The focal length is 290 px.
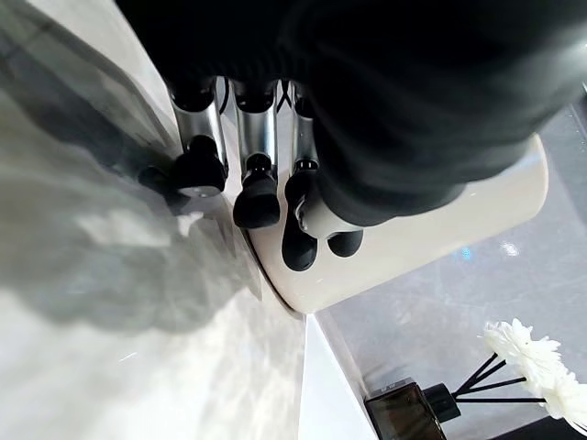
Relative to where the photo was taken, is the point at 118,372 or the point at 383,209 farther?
the point at 383,209

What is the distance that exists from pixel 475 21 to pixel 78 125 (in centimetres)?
8.3

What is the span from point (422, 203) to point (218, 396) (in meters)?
0.069

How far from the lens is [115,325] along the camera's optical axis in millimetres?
53

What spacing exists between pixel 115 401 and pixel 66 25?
10.3 cm

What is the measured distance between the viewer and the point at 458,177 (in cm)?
5.8

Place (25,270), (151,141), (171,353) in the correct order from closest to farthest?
(25,270)
(171,353)
(151,141)

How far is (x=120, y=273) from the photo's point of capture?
0.061 m

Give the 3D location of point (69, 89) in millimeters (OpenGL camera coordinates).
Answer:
(-58, 37, -72)

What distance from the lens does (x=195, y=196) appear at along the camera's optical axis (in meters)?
0.116

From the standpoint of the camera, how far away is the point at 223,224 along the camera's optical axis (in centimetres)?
13.7

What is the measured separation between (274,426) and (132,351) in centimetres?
6.2

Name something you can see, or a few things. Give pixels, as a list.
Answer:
- dark bottle (404, 412)

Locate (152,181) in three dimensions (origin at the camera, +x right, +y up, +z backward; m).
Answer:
(-0.047, 0.017, -0.092)

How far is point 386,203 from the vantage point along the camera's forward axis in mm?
71

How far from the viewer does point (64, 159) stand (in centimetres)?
6.0

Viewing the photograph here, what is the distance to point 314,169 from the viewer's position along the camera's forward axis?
0.138 meters

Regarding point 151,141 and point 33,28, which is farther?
point 151,141
